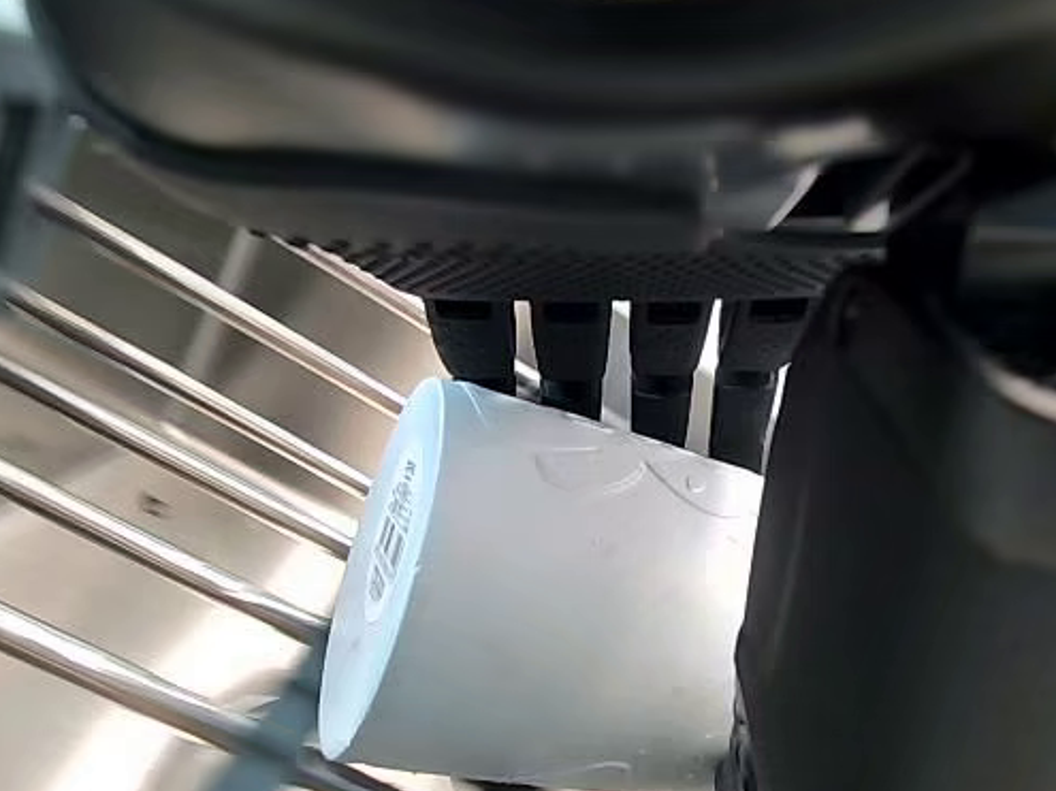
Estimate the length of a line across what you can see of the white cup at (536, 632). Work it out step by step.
True span: about 5.5 cm
Endpoints: (515, 781), (568, 413)
Span in pixels = sqrt((568 - 515)^2 + (781 - 413)^2) = 372 px
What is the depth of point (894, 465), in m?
0.047
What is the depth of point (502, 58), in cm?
4.0
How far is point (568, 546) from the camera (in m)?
0.087
